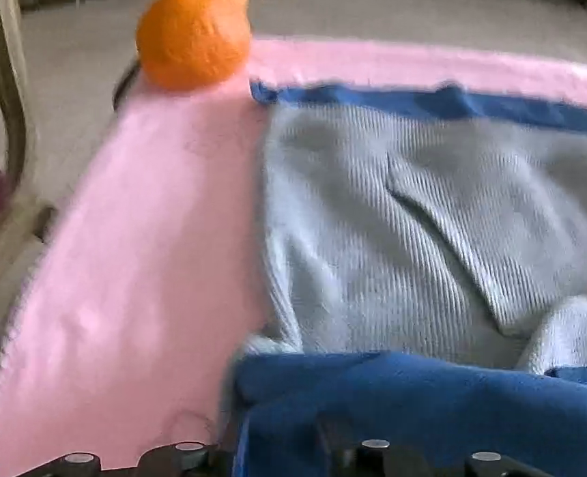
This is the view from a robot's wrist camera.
**the depth at the spot at pixel (278, 249)?**
0.26m

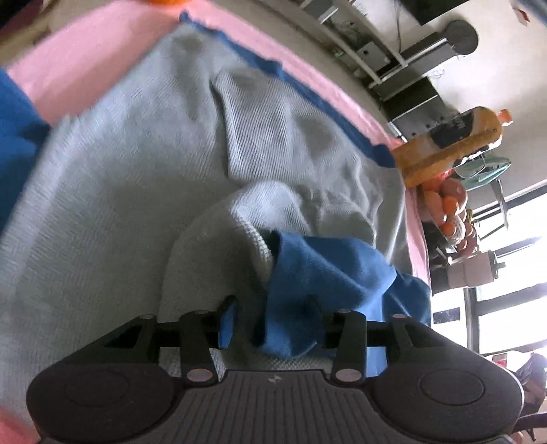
**the depth at the spot at pixel (274, 23)?**
1.30m

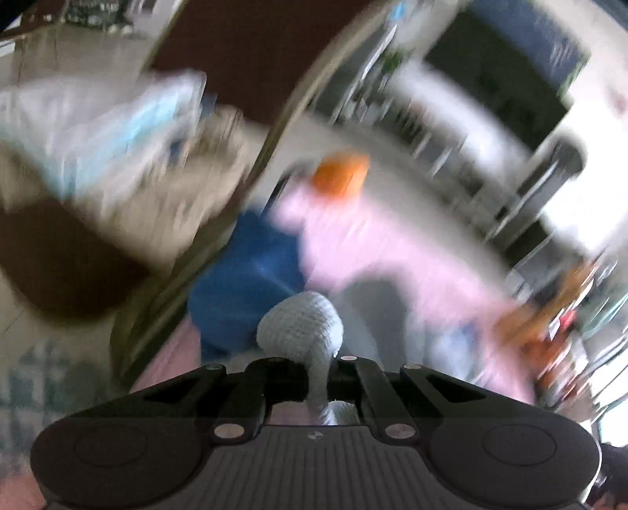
**the depth at the spot at pixel (91, 386)?**
0.19m

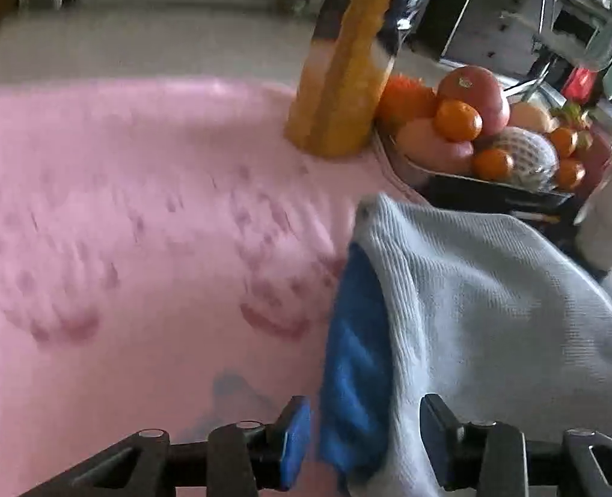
**the depth at the spot at pixel (556, 470)?**
0.08m

